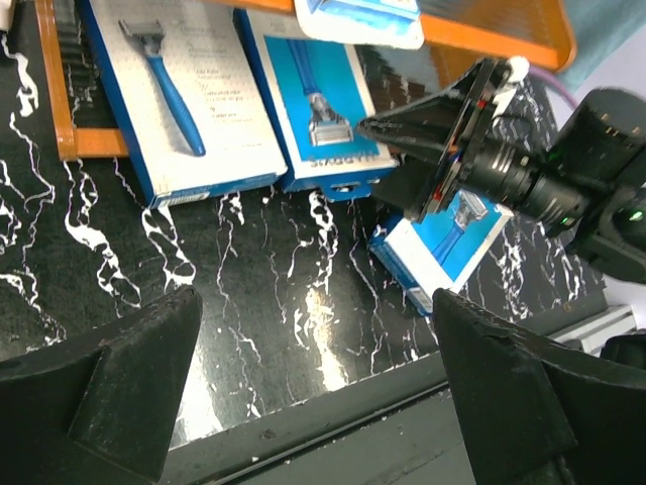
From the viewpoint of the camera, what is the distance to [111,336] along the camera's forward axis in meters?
0.090

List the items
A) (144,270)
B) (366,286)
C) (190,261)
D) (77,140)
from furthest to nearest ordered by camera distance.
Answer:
(366,286) > (190,261) > (144,270) > (77,140)

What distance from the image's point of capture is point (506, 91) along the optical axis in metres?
0.371

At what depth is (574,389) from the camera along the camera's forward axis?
6.9 cm

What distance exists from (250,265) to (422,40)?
0.235 m

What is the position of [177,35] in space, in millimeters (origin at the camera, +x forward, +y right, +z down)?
(316, -119, -171)

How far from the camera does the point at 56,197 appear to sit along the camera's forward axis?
301 millimetres

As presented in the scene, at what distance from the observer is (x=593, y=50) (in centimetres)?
44.5

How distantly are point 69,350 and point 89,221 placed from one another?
265 millimetres

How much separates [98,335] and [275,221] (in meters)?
0.304

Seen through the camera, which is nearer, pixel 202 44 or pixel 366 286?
pixel 202 44

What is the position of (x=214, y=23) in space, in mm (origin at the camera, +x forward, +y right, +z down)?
(337, -95, -192)

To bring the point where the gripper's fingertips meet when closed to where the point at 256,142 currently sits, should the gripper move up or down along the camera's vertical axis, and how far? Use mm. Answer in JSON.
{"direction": "up", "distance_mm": 106}

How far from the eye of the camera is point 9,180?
11.32 inches

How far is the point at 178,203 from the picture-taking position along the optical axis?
0.347 meters

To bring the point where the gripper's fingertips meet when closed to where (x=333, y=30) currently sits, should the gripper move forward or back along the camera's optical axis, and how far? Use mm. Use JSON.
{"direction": "forward", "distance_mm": 103}

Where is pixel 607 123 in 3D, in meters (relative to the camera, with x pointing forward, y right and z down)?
(0.278, 0.202, -0.087)

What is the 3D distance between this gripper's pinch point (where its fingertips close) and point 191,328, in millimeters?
47

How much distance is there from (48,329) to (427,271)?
0.349 m

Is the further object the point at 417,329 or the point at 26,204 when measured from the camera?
the point at 417,329

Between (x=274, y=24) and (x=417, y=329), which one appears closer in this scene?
(x=274, y=24)

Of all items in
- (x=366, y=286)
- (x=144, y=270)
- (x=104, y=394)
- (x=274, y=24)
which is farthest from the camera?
(x=366, y=286)

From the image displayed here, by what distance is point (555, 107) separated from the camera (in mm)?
754

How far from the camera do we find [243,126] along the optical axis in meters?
0.328

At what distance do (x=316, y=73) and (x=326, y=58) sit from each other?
0.025 m

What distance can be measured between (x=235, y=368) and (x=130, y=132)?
0.684 ft

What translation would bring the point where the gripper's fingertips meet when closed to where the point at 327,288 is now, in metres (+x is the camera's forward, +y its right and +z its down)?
(0.257, 0.005, 0.024)
